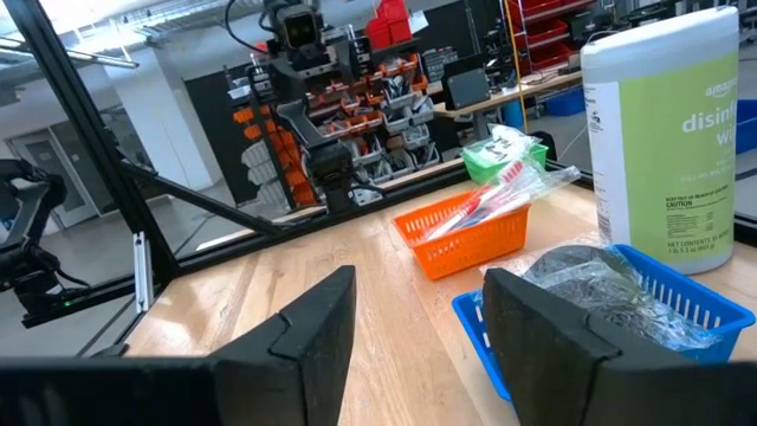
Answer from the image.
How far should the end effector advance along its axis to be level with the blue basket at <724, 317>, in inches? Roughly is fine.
Looks like 4 inches.

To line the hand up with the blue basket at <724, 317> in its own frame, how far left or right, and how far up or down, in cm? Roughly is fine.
Shift 19 centimetres to the right and 8 centimetres down.

